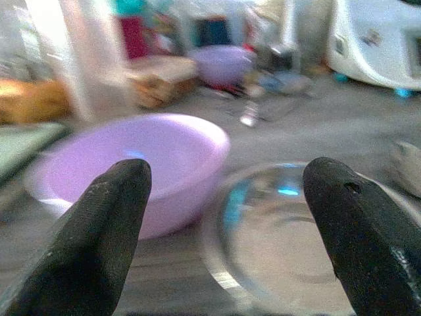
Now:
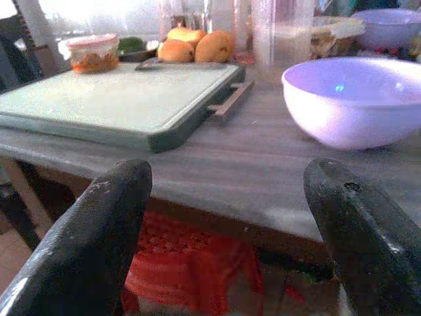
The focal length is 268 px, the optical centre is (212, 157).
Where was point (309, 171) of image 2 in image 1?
on the gripper
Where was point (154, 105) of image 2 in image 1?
out of view
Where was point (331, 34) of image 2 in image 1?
[158, 78]
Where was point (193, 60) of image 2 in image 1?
[6, 122]
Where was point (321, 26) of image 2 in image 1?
[147, 72]
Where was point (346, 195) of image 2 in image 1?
on the gripper
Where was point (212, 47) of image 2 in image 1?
[32, 104]
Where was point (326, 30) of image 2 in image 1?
[151, 76]
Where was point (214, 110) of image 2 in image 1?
out of view
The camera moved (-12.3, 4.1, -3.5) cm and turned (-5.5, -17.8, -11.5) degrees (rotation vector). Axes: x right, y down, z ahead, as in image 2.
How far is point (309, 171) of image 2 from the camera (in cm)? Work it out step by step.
In image 1: it moves with the camera, so can't triangulate
Depth by eye ≈ 9.3 cm
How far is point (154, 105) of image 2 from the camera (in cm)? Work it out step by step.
In image 1: out of view, so can't triangulate
Depth by eye ≈ 34.7 cm
